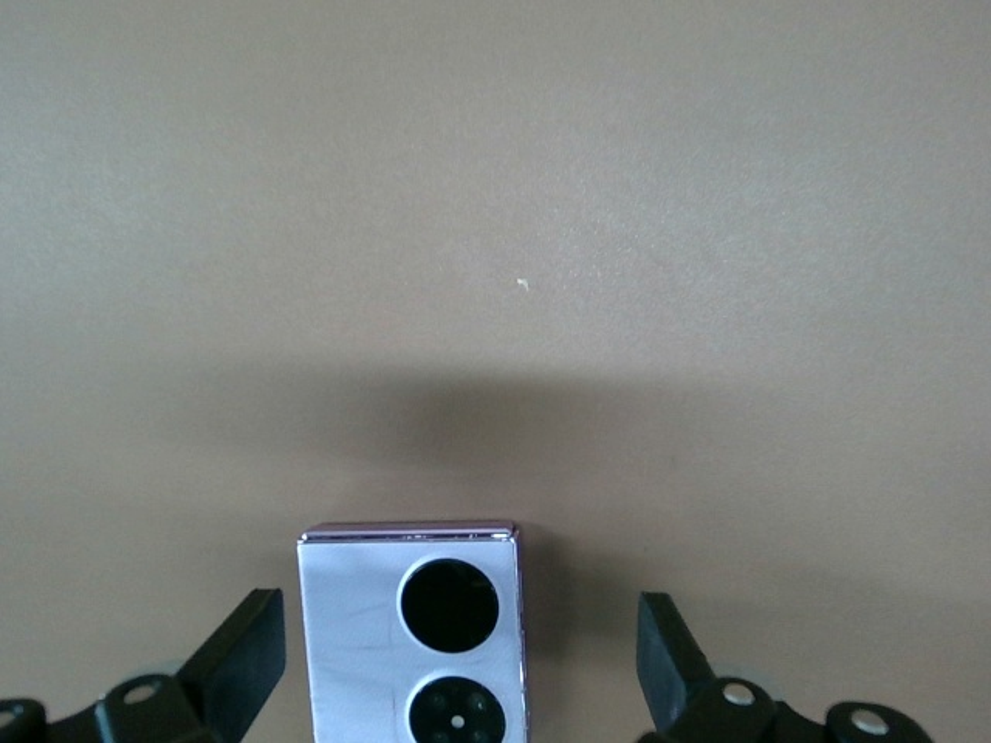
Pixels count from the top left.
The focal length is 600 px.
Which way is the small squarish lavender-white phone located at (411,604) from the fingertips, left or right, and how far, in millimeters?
Just about 19 millimeters left.
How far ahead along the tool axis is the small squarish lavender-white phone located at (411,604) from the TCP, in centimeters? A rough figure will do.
The small squarish lavender-white phone located at (411,604) is 3 centimeters ahead.
